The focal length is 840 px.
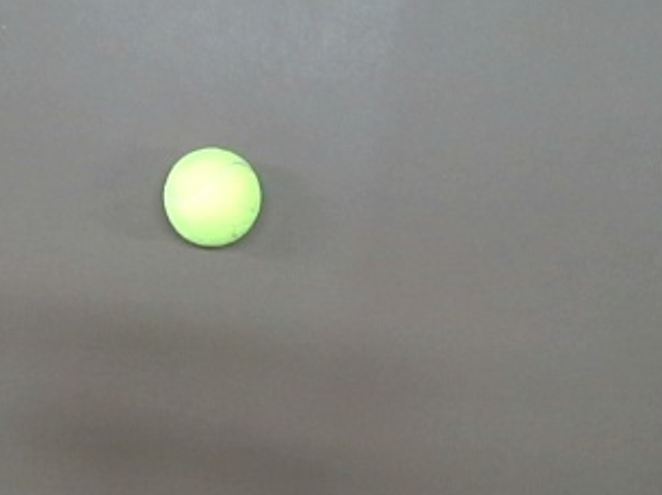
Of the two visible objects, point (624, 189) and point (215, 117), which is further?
point (624, 189)

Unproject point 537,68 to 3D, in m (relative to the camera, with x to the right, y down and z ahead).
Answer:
(0.140, -0.123, 0.610)

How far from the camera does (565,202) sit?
0.63m

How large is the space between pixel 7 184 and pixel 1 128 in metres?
0.04

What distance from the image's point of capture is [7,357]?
23.33 inches

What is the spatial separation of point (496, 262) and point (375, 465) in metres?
0.18

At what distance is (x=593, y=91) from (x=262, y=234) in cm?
24.9

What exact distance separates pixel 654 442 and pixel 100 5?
0.52 metres

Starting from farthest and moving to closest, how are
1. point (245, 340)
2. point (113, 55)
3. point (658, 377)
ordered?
point (658, 377)
point (245, 340)
point (113, 55)

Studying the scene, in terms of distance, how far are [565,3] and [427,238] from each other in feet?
0.60

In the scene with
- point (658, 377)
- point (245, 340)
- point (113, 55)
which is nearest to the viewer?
point (113, 55)

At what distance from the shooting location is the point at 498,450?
648mm

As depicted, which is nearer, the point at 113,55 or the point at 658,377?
the point at 113,55

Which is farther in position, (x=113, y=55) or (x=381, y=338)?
(x=381, y=338)

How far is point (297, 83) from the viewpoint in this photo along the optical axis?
59.1 cm

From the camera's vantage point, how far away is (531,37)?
60.6 centimetres

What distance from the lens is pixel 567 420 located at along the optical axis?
0.65 metres

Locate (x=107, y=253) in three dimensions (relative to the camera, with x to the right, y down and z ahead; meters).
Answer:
(-0.162, 0.005, 0.591)

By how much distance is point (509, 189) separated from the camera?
620mm

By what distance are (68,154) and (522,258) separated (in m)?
0.33

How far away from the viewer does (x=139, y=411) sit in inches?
24.05

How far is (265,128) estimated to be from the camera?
59.3cm

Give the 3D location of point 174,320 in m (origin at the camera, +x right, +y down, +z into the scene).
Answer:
(-0.115, 0.054, 0.605)
